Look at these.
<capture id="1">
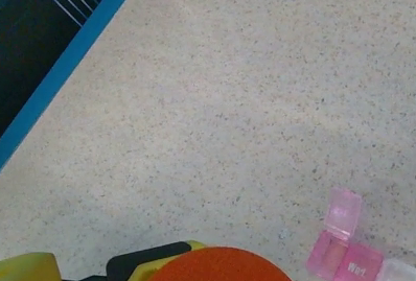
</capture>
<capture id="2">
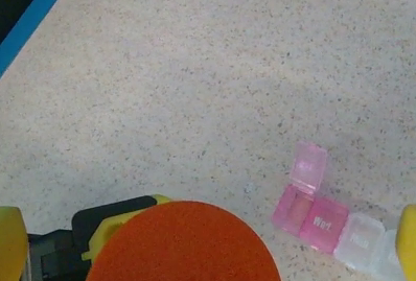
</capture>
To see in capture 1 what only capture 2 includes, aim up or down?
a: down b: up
a
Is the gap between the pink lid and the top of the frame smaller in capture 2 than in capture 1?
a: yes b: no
a
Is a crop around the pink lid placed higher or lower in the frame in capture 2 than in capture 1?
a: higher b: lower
a
